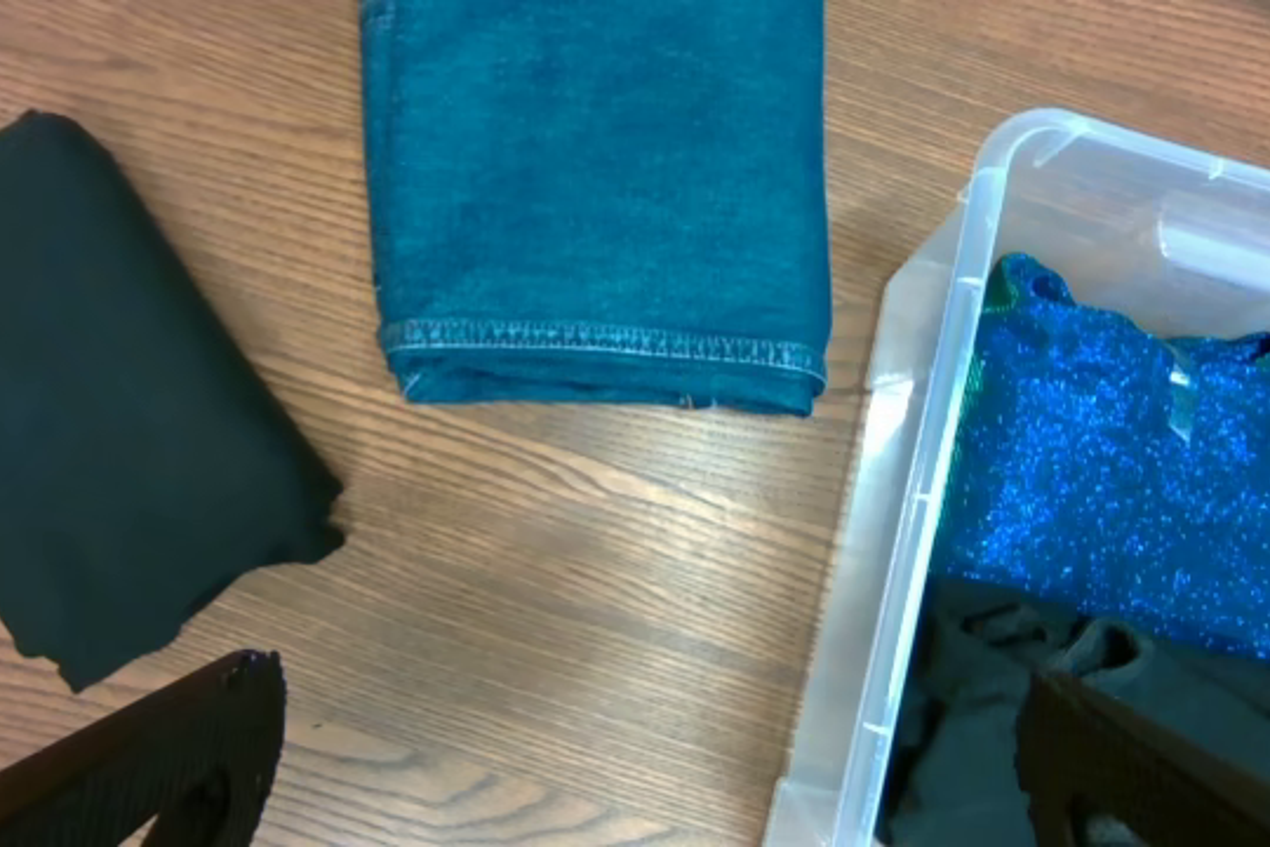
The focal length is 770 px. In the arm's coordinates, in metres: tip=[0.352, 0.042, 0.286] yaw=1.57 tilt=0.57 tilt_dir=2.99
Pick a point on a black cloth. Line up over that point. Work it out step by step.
Black cloth: at (109, 469)
Where the gripper would land: (588, 555)
Offset right in the image ≈ -0.210 m
Offset up in the image ≈ 0.038 m
Image right, in the arm's axes = (cos(yaw), sin(yaw)) = (cos(1.57), sin(1.57)) = (0.001, 1.000)
Image up, in the arm's axes = (-sin(yaw), cos(yaw)) = (-1.000, 0.001)
Move = offset right * image right + offset up * image up = -0.210 * (0.001, 1.000) + 0.038 * (-1.000, 0.001) = (-0.038, -0.210) m
New position = tip + move = (0.352, 0.042) + (-0.038, -0.210) = (0.314, -0.168) m
Length of the move = sqrt((-0.038)^2 + (-0.210)^2) = 0.213 m
Lined up to begin with (within 0.02 m)? 0.213 >= 0.02, so no
